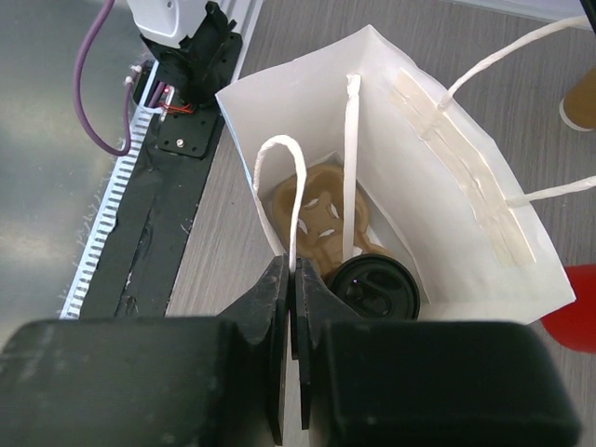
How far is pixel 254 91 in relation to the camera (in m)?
0.241

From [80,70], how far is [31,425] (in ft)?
1.400

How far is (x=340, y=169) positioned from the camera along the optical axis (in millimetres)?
443

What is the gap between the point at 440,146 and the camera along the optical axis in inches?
10.30

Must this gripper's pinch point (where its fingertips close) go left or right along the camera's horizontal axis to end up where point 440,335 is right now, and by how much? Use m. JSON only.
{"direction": "right", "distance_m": 0.016}

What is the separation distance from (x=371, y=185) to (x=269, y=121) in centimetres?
18.3

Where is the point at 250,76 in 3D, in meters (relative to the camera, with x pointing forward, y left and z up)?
(0.230, 0.031, 0.092)

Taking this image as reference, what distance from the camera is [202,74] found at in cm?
41.3

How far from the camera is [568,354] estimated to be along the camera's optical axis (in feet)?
1.458

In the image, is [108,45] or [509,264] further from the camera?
[108,45]

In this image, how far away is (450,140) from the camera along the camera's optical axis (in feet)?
0.809

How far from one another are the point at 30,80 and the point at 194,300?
406 millimetres

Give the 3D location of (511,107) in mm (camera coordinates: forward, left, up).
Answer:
(513, -301, 164)

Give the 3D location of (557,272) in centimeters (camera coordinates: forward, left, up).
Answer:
(20.5, -14.7, -2.8)

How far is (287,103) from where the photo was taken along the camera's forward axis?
268 millimetres

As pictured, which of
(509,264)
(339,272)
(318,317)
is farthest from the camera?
(339,272)

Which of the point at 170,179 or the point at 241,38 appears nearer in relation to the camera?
the point at 170,179

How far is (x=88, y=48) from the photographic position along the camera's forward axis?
357 millimetres

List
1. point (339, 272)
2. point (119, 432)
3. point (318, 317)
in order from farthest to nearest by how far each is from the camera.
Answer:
point (339, 272) → point (318, 317) → point (119, 432)

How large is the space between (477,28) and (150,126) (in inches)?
19.68

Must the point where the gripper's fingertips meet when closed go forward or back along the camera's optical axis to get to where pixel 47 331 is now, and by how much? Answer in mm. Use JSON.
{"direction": "back", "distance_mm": 116}

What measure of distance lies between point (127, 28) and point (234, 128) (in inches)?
17.14

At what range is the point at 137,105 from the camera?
0.515 metres

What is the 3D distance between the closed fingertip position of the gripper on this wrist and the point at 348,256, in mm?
261

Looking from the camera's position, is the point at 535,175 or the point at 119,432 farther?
the point at 535,175

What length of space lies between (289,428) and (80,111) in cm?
41.3

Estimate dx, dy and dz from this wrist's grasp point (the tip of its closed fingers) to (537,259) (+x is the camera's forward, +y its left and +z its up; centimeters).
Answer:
(6.9, -14.7, -0.4)
